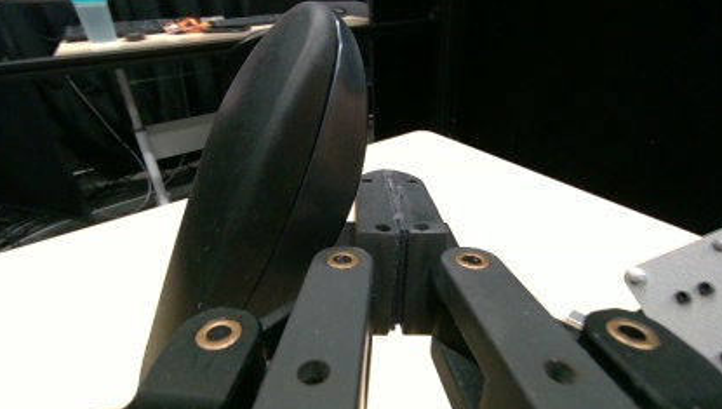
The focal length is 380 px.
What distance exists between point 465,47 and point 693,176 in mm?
773

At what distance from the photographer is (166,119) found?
6.083ft

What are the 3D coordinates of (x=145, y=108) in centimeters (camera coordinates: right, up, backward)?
(-103.5, 45.9, -179.6)

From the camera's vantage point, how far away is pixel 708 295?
0.407 ft

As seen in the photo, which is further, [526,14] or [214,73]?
[214,73]

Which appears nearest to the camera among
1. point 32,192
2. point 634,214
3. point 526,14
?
point 634,214

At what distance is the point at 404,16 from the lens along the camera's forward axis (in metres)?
1.237

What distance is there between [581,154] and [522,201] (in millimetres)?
722

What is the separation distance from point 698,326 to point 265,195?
0.145m

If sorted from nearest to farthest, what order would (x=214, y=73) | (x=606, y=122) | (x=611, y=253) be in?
1. (x=611, y=253)
2. (x=606, y=122)
3. (x=214, y=73)

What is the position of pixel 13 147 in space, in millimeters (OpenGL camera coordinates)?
(-1261, 208, -1355)

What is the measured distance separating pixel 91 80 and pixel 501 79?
5.580ft

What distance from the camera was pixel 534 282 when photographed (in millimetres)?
352

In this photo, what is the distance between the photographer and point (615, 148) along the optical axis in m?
0.967

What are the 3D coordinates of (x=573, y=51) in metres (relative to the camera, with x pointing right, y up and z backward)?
(0.554, 0.400, -0.980)

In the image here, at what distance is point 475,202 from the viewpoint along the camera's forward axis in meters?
0.476

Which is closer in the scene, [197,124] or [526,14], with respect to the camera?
[526,14]

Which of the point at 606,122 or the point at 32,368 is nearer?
the point at 32,368

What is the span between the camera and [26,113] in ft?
4.063

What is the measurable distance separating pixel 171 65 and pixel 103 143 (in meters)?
0.483

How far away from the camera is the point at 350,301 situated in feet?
0.209

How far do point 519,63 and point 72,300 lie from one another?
3.963 ft

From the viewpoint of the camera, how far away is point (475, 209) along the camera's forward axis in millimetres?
463
